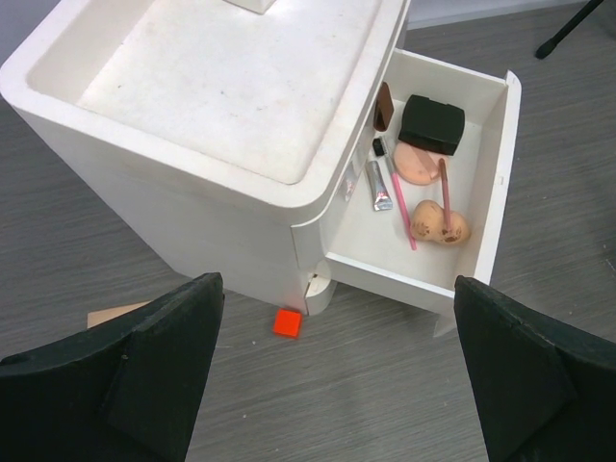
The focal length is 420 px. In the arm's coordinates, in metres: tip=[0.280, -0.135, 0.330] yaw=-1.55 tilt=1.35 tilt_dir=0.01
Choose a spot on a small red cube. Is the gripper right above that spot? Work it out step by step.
Small red cube: pixel (289, 318)
Spot straight below the gripper: (328, 391)
Offset right in the picture ≈ -0.043 m
Offset up in the picture ≈ 0.069 m
Picture right, in the arm's axes = (cos(yaw), sin(yaw)) = (cos(-1.55), sin(-1.55)) = (0.021, -1.000)
Picture up, in the arm's axes = (-sin(yaw), cos(yaw)) = (1.000, 0.021)
Move = offset right × picture right + offset up × picture up = -0.043 × (0.021, -1.000) + 0.069 × (1.000, 0.021) = (0.068, 0.044) m
Target = tip + move = (0.280, -0.135) + (0.068, 0.044) = (0.348, -0.091) m
Length of the move = √(0.068² + 0.044²) = 0.081 m
Lined up (within 0.02 m)? 0.081 ≥ 0.02, so no
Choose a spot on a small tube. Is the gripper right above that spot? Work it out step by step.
Small tube: pixel (382, 202)
Spot straight below the gripper: (328, 391)
Offset right in the picture ≈ 0.051 m
Offset up in the picture ≈ 0.168 m
Picture right, in the arm's axes = (cos(yaw), sin(yaw)) = (cos(-1.55), sin(-1.55)) = (0.021, -1.000)
Picture up, in the arm's axes = (-sin(yaw), cos(yaw)) = (1.000, 0.021)
Move = offset right × picture right + offset up × picture up = 0.051 × (0.021, -1.000) + 0.168 × (1.000, 0.021) = (0.169, -0.047) m
Target = tip + move = (0.280, -0.135) + (0.169, -0.047) = (0.449, -0.182) m
Length of the move = √(0.169² + (-0.047)²) = 0.175 m
Lined up (within 0.02 m)? 0.175 ≥ 0.02, so no
